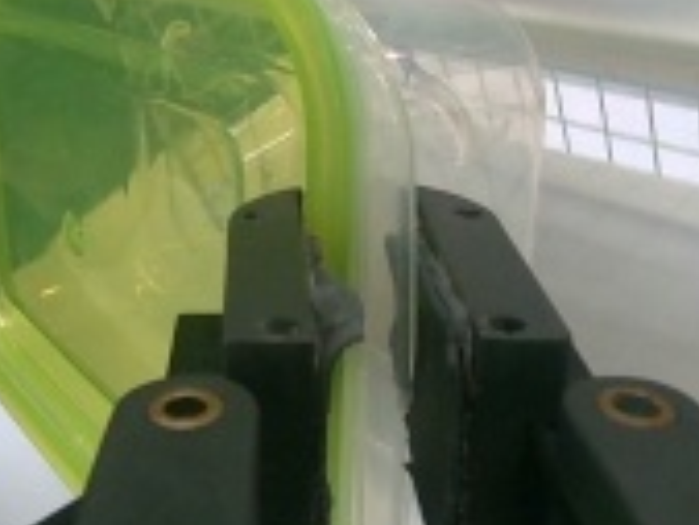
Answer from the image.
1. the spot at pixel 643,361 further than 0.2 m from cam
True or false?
True.
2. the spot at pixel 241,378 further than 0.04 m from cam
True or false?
True.
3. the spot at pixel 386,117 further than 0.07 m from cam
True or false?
True.
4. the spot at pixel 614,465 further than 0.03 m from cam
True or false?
True.
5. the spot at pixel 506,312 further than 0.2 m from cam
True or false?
False.
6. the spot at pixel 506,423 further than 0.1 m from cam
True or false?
False.
